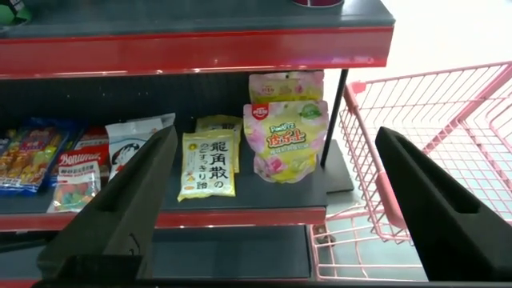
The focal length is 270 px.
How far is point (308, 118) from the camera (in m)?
0.524
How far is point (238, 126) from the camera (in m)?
0.714
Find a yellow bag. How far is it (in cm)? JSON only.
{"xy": [207, 166], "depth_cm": 63.0}
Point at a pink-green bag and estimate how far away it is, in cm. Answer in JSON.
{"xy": [286, 138], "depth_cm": 54.0}
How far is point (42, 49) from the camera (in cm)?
27.8
